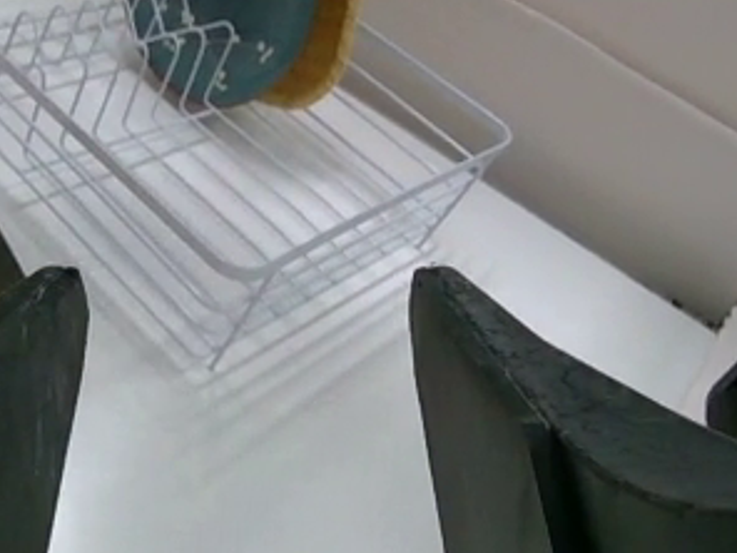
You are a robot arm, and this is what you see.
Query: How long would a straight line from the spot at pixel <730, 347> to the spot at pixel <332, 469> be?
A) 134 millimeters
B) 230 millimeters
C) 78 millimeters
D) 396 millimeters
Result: D
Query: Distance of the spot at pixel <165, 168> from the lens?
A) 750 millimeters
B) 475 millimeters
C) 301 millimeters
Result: A
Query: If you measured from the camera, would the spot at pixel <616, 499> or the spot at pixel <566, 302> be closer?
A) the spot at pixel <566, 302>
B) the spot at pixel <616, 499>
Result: B
